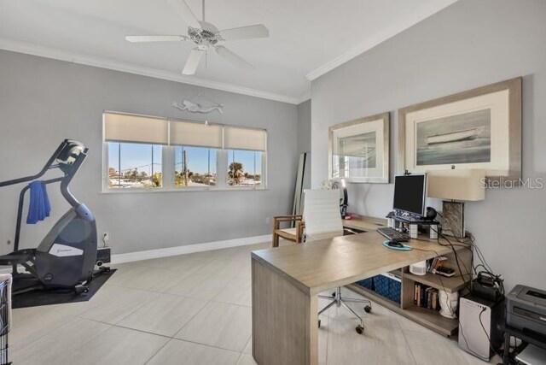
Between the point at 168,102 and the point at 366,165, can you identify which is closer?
the point at 366,165

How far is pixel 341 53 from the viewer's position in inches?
128

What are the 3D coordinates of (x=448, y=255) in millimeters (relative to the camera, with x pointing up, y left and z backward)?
(-686, -1659, -2203)

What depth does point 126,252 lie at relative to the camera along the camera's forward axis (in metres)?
3.63

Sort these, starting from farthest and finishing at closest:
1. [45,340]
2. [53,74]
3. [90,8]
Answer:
[53,74] > [90,8] > [45,340]

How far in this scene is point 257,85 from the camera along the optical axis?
436 centimetres

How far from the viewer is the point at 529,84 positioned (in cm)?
178

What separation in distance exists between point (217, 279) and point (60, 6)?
344cm

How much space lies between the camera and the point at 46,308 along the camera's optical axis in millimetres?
2385

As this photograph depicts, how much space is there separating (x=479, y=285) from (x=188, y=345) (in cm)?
231

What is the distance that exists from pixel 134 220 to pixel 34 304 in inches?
57.0

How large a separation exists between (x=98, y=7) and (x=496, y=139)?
3911 millimetres

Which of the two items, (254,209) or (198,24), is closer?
(198,24)

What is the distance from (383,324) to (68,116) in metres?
4.65

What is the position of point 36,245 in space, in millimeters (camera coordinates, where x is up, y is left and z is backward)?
(-859, 3220, -3166)

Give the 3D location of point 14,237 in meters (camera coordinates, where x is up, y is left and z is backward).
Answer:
(-0.72, 3.41, -3.07)

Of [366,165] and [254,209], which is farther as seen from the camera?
[254,209]

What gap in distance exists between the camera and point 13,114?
3.03 m

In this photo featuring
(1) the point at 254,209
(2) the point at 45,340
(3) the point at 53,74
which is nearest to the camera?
(2) the point at 45,340

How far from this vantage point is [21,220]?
10.1 ft

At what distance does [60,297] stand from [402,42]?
4.77 metres

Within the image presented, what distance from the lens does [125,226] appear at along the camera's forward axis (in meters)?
3.62

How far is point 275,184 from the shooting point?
4.97 metres
